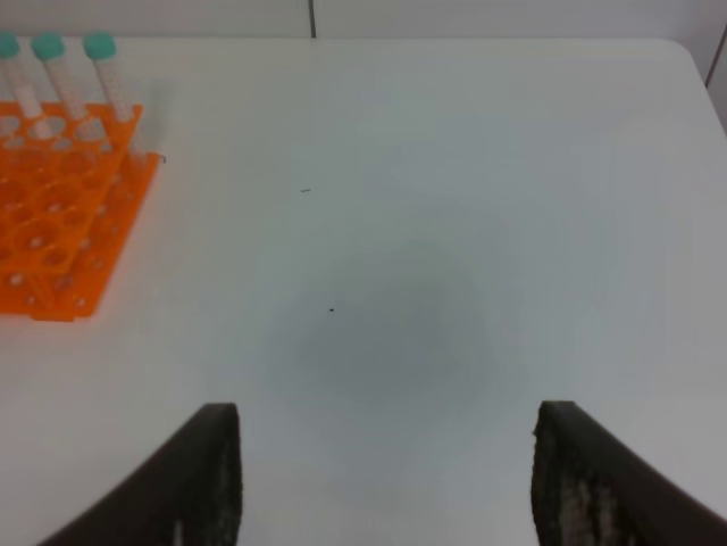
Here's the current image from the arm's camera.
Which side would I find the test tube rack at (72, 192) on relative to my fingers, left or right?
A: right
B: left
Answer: B: left
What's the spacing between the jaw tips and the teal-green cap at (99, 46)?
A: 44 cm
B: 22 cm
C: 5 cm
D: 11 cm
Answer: A: 44 cm
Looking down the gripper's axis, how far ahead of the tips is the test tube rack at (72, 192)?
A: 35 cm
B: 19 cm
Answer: A: 35 cm
